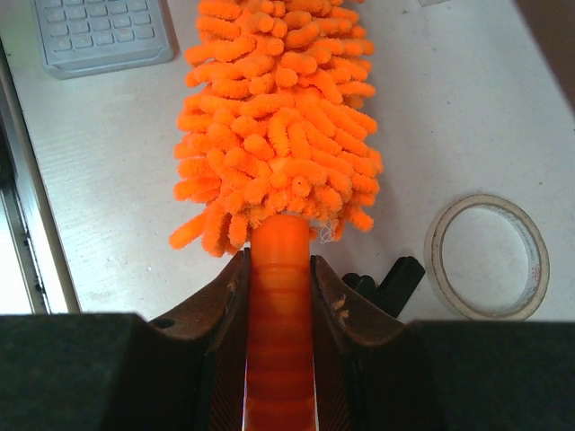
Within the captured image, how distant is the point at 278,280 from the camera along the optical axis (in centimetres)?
12.5

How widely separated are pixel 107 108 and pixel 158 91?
0.04 metres

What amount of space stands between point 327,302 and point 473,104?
26.1 centimetres

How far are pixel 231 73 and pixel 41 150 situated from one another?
162mm

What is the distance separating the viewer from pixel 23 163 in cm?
22.1

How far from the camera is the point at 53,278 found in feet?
0.69

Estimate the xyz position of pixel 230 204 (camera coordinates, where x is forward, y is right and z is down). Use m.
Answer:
(0.124, -0.020, -0.005)

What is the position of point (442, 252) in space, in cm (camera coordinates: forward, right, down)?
(25.1, 11.1, 2.4)

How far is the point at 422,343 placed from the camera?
1.38 inches

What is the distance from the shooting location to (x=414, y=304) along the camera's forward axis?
24.1 centimetres

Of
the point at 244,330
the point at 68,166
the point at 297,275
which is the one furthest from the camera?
the point at 68,166

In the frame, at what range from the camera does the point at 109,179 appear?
0.748 ft

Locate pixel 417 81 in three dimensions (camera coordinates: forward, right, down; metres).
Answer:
(0.279, 0.103, -0.109)

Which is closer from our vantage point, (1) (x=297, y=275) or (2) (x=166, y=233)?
(1) (x=297, y=275)

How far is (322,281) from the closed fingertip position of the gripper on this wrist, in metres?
0.04

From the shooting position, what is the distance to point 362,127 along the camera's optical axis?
14.6 cm

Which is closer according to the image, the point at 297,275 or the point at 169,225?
the point at 297,275

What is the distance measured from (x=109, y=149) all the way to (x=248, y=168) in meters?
0.15

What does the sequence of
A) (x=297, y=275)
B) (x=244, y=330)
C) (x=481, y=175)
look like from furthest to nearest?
(x=481, y=175)
(x=297, y=275)
(x=244, y=330)

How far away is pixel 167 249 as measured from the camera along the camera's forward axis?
22.5 centimetres

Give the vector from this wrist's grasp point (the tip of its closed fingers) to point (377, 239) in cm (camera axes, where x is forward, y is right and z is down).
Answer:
(9.8, 6.5, -0.4)

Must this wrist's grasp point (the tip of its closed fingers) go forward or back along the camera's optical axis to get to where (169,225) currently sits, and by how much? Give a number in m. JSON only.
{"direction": "forward", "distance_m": 0.078}

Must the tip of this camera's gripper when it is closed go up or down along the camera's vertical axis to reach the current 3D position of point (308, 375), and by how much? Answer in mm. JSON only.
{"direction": "down", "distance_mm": 34}

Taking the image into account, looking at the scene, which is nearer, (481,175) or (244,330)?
(244,330)

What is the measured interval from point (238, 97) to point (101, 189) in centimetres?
13.7

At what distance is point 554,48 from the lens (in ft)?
1.01

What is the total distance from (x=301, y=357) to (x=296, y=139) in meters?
0.08
